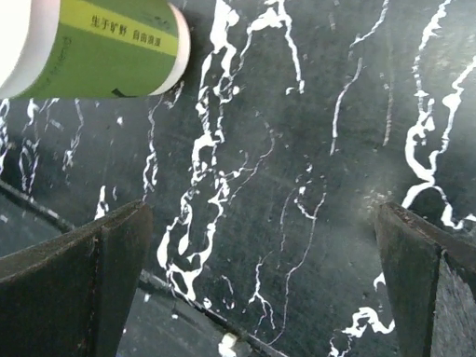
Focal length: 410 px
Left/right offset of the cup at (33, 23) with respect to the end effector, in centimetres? Probably 8.7 cm to the left.
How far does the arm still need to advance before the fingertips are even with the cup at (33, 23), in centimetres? I'd say 5.8 cm.
